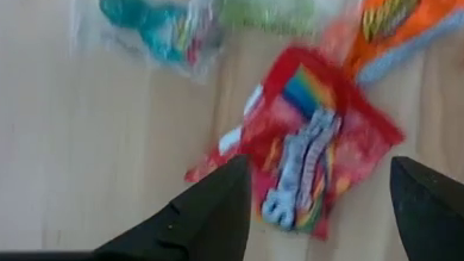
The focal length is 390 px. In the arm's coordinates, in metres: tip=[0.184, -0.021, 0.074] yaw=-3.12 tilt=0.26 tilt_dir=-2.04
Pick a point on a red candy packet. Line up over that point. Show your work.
Red candy packet: pixel (314, 137)
Going straight down, the gripper lands at: (293, 131)
Offset right in the picture: about 0.010 m
Offset up in the picture: about -0.003 m
Picture right, in the arm's axes = (cos(yaw), sin(yaw)) = (cos(-3.12), sin(-3.12)) = (-1.000, -0.022)
Picture up, in the arm's axes = (-sin(yaw), cos(yaw)) = (0.022, -1.000)
Move = offset right * picture right + offset up * picture up = 0.010 * (-1.000, -0.022) + (-0.003) * (0.022, -1.000) = (-0.010, 0.003) m
Goal = tip + move = (0.184, -0.021) + (-0.010, 0.003) = (0.174, -0.018) m
Distance to move = sqrt((-0.010)^2 + 0.003^2) = 0.010 m
Lined up to begin with (within 0.02 m)? 0.010 < 0.02, so yes
